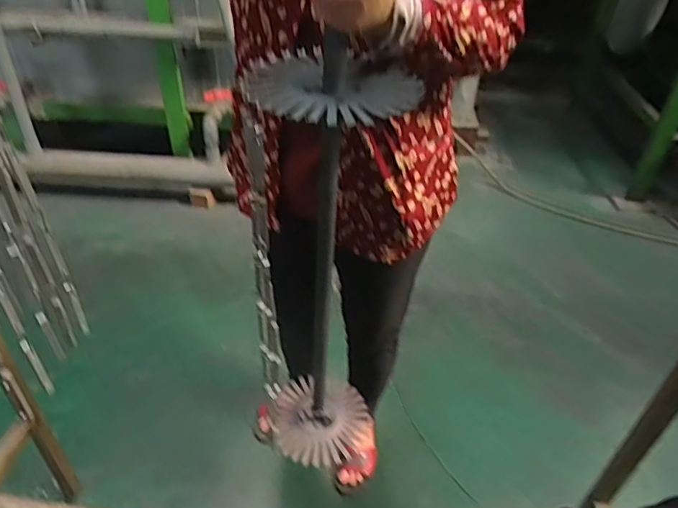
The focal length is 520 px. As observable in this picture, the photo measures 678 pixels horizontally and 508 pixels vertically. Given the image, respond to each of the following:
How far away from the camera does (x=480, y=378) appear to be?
1.787 m

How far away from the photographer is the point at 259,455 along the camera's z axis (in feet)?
4.688

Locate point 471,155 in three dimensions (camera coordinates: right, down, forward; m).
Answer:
(0.668, -0.499, 2.620)

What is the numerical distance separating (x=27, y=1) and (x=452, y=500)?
241.2 centimetres

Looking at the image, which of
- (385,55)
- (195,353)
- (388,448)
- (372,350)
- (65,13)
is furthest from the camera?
(65,13)

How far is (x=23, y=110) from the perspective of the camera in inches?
87.68

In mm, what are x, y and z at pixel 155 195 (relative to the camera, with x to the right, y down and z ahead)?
(-850, -272, 2405)

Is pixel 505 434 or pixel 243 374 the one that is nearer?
pixel 243 374

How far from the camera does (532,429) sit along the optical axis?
1713mm

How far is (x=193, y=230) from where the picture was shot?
2.154m

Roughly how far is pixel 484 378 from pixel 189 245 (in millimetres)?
1219

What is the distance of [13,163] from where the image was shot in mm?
512

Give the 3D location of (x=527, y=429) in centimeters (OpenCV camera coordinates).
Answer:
(62.5, 58.1, 172.2)

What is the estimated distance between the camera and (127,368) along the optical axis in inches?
64.85

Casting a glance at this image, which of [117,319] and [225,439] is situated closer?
[225,439]

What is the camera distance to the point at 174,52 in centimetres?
216.7

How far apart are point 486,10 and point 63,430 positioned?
1518 mm

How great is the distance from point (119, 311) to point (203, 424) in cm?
55.9

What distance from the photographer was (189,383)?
1601 mm

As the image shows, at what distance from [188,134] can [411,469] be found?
1.795 m

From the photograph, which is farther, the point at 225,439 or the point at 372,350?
the point at 225,439

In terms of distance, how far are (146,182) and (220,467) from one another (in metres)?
1.419

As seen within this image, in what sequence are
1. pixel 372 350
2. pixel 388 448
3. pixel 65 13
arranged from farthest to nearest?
pixel 65 13 → pixel 388 448 → pixel 372 350
